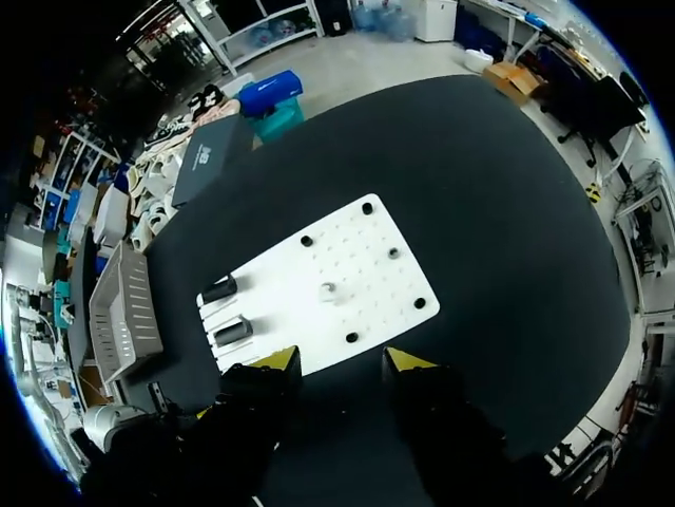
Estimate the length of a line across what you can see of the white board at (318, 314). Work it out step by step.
Real size ≈ 16.0 cm
Edges: (280, 242), (343, 361)
Apparent size = √((343 − 280)² + (361 − 242)²) = 135 px
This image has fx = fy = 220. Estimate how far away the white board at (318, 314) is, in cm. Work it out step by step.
Distance from the camera = focal length × real size ÷ apparent size = 220 × 16.0 ÷ 135 = 26.1 cm
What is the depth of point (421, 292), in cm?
22.8
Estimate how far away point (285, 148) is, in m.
0.312
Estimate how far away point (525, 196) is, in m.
0.224
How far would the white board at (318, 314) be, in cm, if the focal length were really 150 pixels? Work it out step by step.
Distance from the camera = focal length × real size ÷ apparent size = 150 × 16.0 ÷ 135 = 17.8 cm
